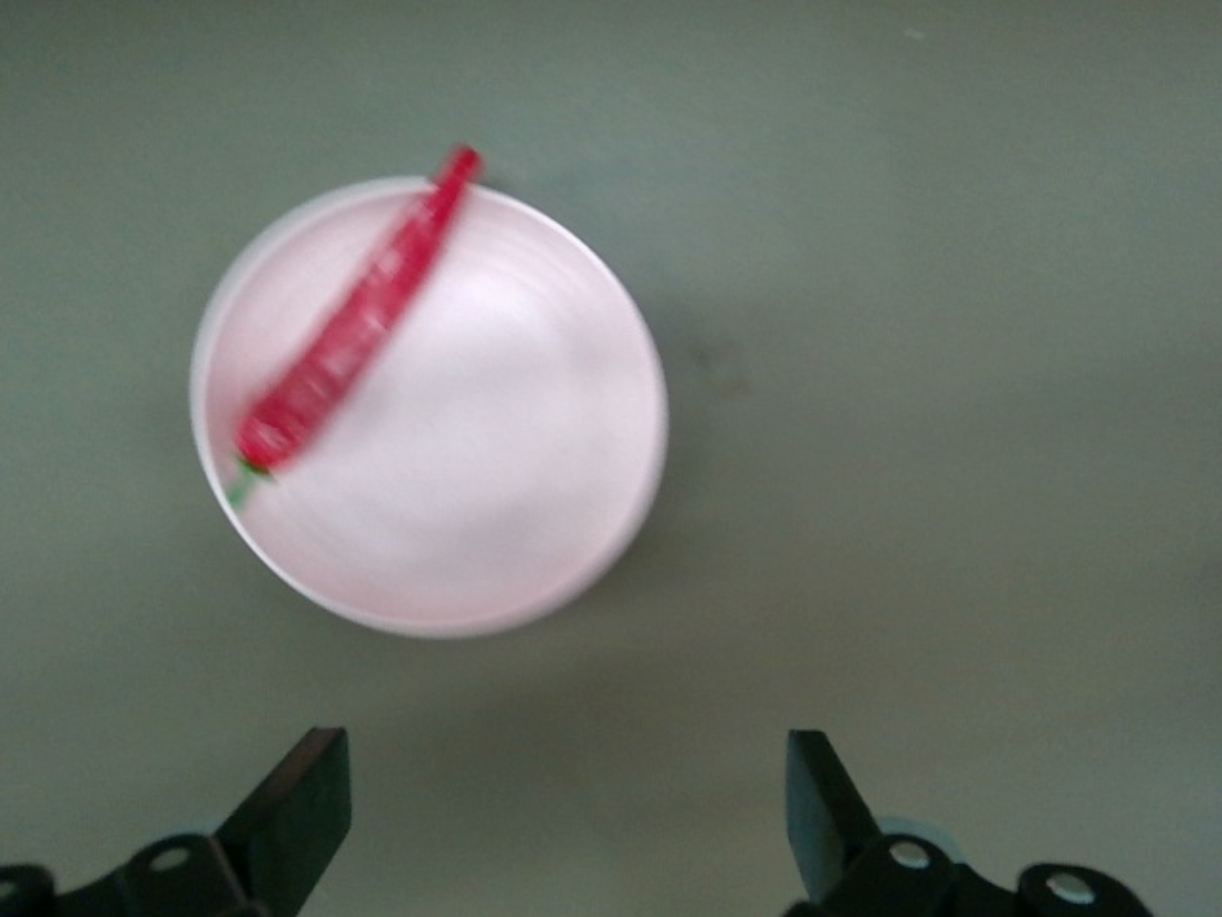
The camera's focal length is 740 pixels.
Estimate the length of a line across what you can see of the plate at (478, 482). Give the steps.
Real size ≈ 20.0 cm
Opposite edges: (191, 406), (665, 406)
Apparent size = 665 - 191 = 474 px
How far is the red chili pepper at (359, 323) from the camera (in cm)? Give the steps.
Real size ≈ 14.5 cm
Opposite edges: (245, 469), (459, 198)
Apparent size = √((459 - 245)² + (469 - 198)²) = 345 px
Distance from the camera = focal length · real size / apparent size = 740 · 14.5 / 345 = 31.1 cm
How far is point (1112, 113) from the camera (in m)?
0.353
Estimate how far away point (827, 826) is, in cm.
11.9
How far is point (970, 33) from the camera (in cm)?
33.7
